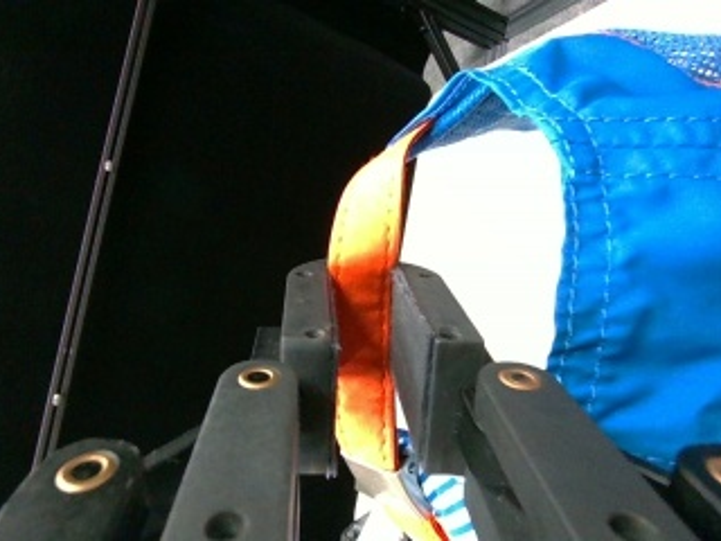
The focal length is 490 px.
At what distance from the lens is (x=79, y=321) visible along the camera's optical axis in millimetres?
1043

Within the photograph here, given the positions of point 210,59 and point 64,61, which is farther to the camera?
point 210,59

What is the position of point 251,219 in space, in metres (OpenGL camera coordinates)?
(-0.289, 0.133, -1.268)

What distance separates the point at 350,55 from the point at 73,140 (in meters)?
0.797

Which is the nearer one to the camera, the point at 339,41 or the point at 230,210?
the point at 230,210

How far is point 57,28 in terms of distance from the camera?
1030 millimetres

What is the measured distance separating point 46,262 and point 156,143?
1.233 ft

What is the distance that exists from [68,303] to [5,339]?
14.4cm

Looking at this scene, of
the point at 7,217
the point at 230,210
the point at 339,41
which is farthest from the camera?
the point at 339,41

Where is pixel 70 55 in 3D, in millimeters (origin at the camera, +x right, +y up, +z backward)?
(-654, 487, -1043)

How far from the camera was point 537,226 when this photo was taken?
0.475 meters

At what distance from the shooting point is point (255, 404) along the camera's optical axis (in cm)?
6.5

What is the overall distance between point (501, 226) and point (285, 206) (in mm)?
884

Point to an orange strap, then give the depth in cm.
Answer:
[363,280], 12.0 cm

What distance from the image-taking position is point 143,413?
112.9cm

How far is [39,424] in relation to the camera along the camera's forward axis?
1013mm

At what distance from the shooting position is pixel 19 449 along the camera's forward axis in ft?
3.260

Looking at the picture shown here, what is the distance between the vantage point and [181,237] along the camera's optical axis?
46.24 inches
